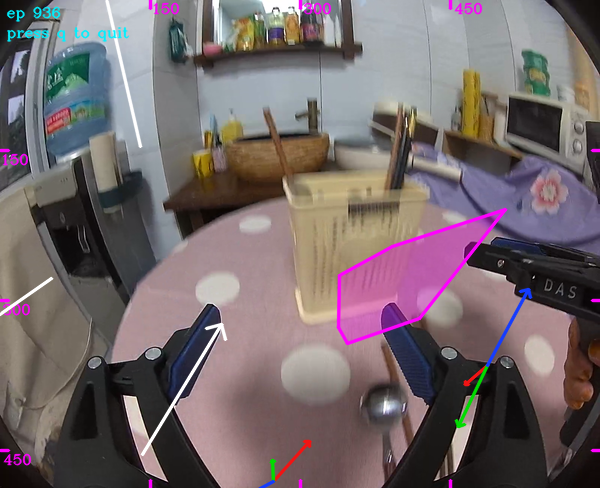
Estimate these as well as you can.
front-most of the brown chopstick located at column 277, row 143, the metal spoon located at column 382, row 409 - The metal spoon
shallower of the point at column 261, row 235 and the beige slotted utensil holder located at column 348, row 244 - The beige slotted utensil holder located at column 348, row 244
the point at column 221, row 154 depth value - 90.8 centimetres
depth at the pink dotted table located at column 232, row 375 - 20.6 centimetres
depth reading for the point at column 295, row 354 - 23.0 centimetres
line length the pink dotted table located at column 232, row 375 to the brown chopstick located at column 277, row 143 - 24.8 centimetres
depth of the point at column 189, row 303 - 29.5 centimetres
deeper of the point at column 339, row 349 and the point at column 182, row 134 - The point at column 182, row 134
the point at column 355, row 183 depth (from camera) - 25.5 centimetres
